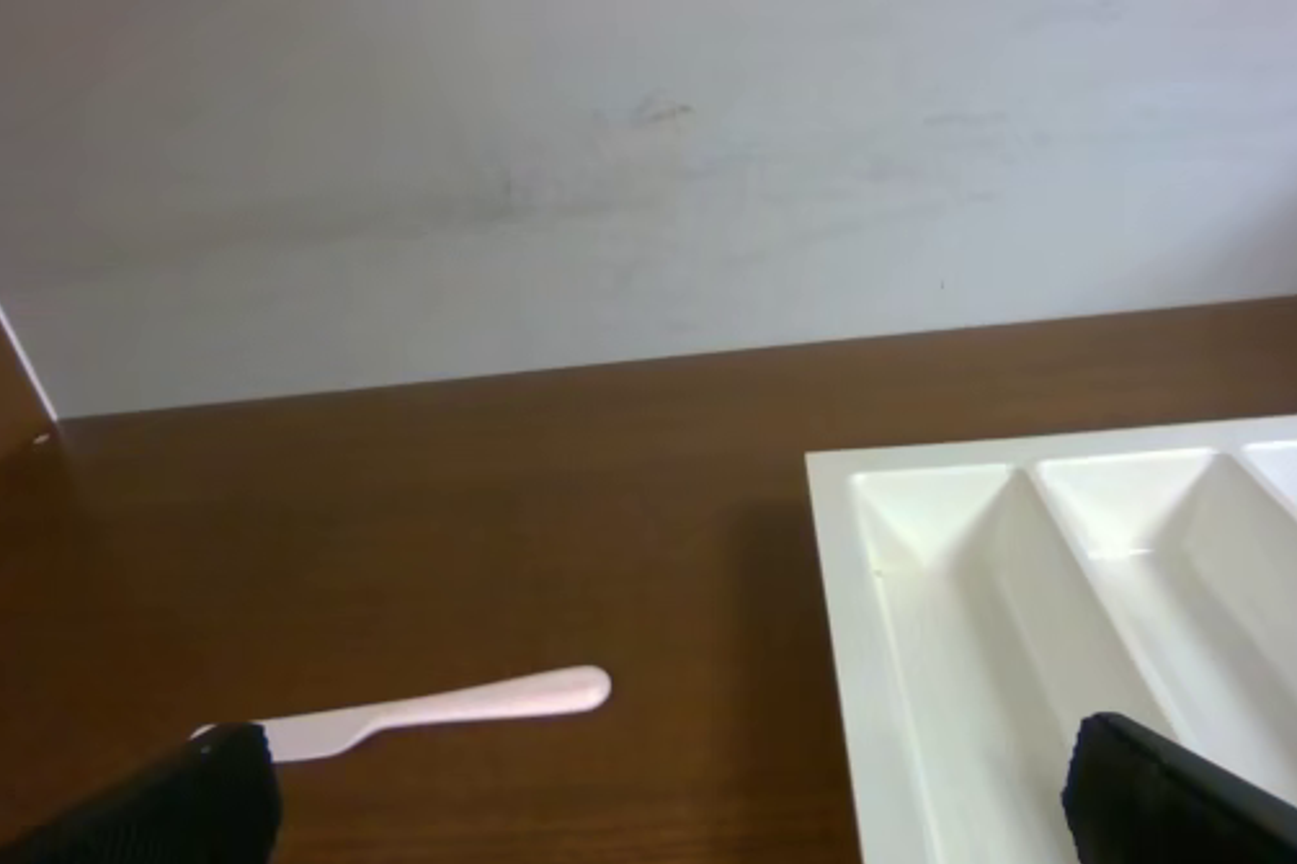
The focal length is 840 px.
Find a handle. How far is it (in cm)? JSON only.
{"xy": [558, 692], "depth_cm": 33.2}
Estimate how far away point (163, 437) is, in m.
0.59
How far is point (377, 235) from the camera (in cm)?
56.9
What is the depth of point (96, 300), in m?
0.60
